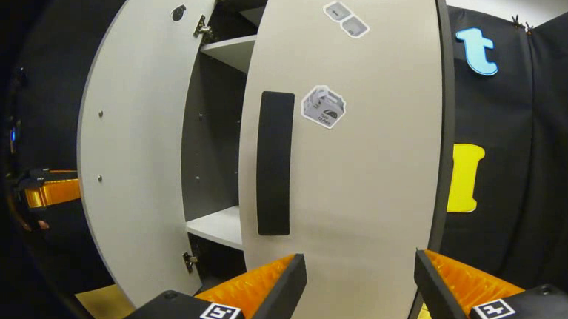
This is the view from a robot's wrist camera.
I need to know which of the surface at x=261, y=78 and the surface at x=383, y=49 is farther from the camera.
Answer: The surface at x=261, y=78
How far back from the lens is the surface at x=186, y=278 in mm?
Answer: Approx. 489 millimeters
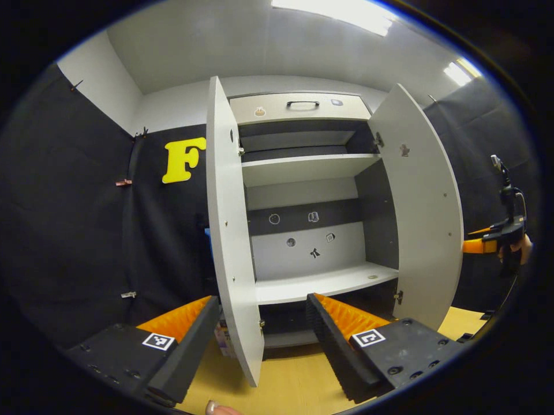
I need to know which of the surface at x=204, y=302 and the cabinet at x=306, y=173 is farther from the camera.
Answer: The cabinet at x=306, y=173
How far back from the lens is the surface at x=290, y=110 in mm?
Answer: Approx. 549 millimeters
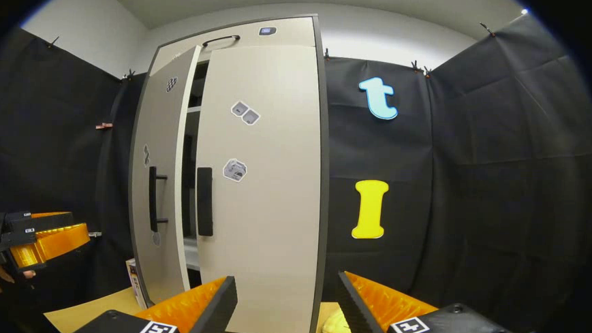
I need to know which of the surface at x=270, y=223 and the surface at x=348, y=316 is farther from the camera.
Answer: The surface at x=270, y=223
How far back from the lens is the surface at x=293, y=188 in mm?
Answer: Approx. 398 millimeters
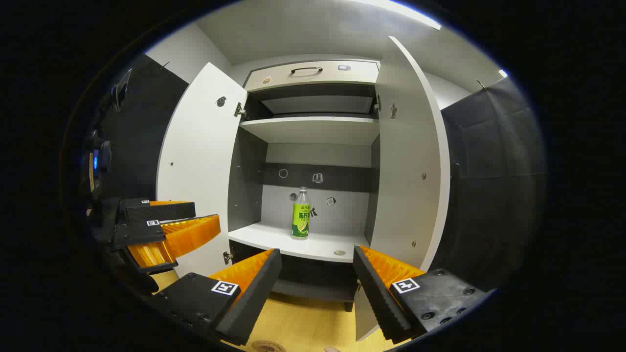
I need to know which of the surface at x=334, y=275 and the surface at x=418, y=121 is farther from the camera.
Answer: The surface at x=334, y=275
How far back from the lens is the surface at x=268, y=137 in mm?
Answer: Approx. 646 millimeters
